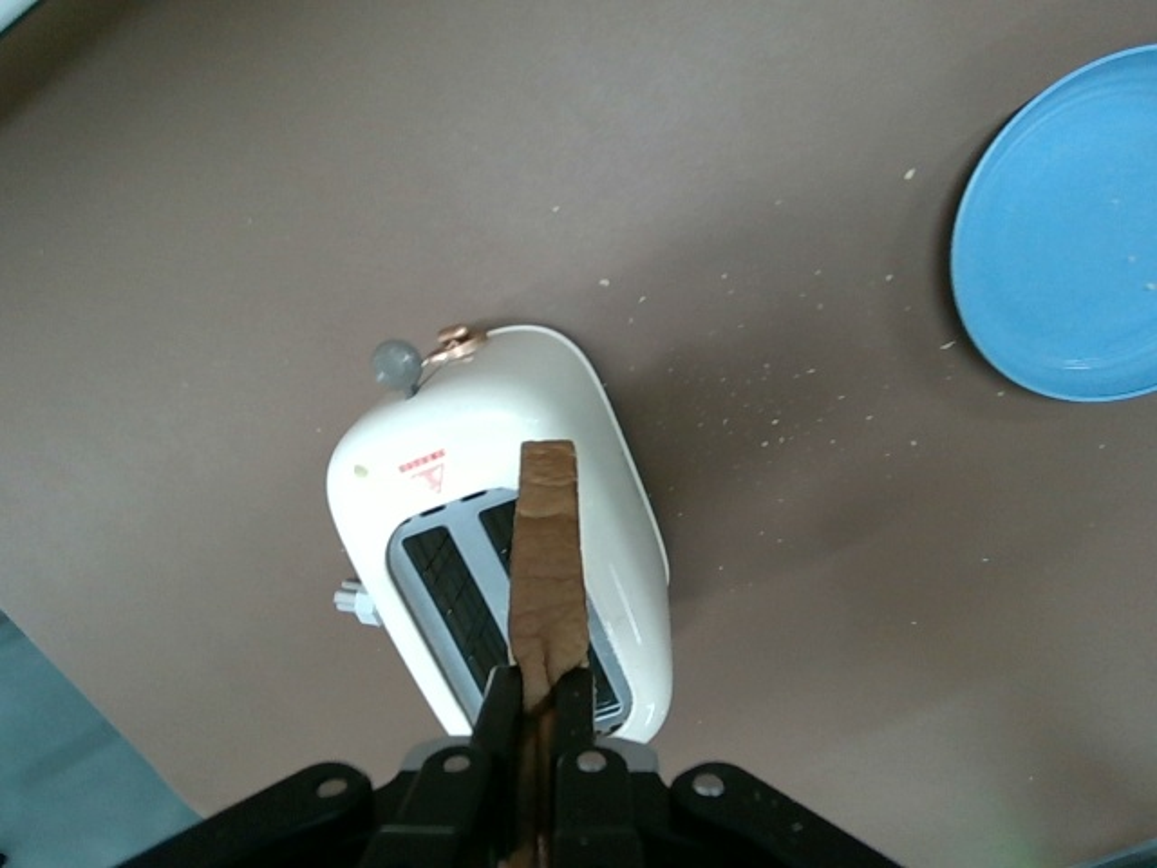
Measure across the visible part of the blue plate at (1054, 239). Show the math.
Physical size ≈ 18.2 cm
Edge pixels: (1053, 85), (1053, 396)
Size in the image = 396 − 85 = 311 px
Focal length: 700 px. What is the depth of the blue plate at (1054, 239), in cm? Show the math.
Distance from the camera = focal length × physical size / size in the image = 700 × 18.2 / 311 = 41.0 cm
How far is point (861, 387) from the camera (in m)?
0.466
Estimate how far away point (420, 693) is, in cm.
56.1
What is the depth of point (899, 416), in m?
0.470
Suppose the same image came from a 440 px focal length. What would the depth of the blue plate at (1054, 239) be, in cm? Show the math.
Distance from the camera = focal length × physical size / size in the image = 440 × 18.2 / 311 = 25.7 cm
